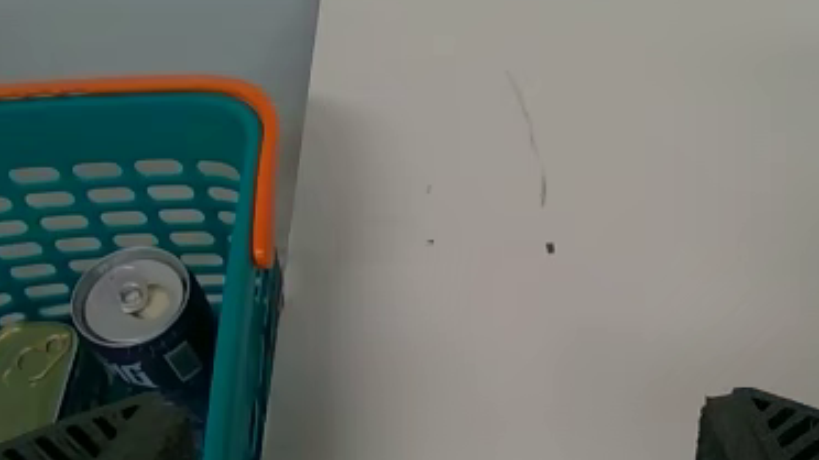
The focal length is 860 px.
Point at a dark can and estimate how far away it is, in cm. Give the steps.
Pixel: (139, 309)
Opposite edges: (126, 383), (177, 259)
Size in pixels = √((177 - 126)² + (383 - 259)²) = 134 px
Actual size ≈ 6.2 cm
Depth = focal length × actual size / size in pixels = 860 × 6.2 / 134 = 39.8 cm
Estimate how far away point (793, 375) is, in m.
0.383
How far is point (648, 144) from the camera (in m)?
0.450
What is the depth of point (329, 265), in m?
0.416
